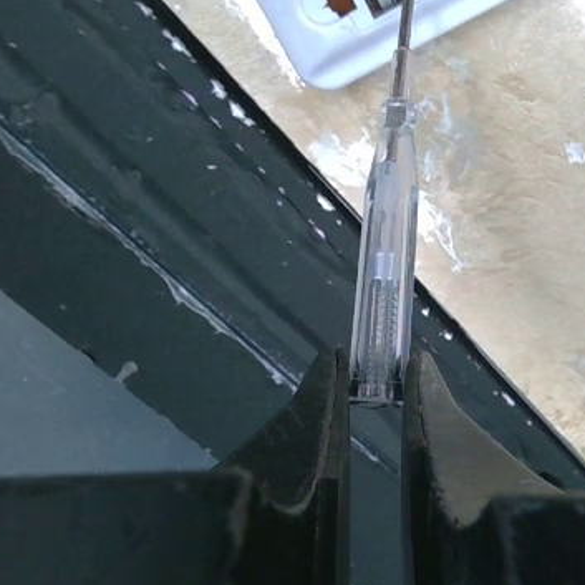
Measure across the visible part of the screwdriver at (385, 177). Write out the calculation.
True size ≈ 1.1 cm
Edge pixels: (368, 176), (416, 180)
Size in pixels = sqrt((416 - 368)^2 + (180 - 176)^2) = 48 px
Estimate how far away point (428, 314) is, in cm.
24.8
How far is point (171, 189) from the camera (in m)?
0.218
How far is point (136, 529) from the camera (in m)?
0.033
